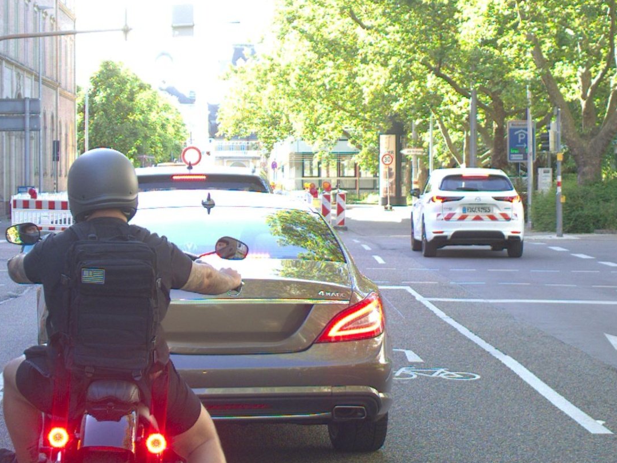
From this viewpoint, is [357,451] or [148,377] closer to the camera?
[148,377]

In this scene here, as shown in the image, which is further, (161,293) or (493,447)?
(493,447)

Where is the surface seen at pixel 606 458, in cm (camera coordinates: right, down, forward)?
(166, 125, 1096)

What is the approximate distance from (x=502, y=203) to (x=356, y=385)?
26.8 meters

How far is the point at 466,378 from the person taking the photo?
15.0m

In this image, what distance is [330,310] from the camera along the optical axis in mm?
9714

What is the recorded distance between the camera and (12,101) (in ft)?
212

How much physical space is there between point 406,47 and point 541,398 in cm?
5968

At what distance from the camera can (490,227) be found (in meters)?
36.3

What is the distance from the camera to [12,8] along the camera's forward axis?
2738 inches

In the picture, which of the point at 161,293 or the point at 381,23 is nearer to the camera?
the point at 161,293

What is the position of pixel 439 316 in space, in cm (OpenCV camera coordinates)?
(144, 92, 2168)

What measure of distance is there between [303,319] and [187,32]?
4252cm

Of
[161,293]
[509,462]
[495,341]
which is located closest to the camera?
[161,293]

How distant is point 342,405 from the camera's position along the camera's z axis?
969 cm

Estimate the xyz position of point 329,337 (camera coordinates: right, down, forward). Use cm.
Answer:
(10, 52, 967)

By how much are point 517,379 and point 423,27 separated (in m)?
55.3

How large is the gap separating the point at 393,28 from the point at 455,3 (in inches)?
141

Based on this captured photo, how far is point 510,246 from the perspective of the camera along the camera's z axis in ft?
119

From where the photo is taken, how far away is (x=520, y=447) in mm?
11229

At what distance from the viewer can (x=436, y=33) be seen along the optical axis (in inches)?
2738

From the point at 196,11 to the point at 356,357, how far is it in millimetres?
42736

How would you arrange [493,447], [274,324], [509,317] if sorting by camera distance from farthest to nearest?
[509,317], [493,447], [274,324]
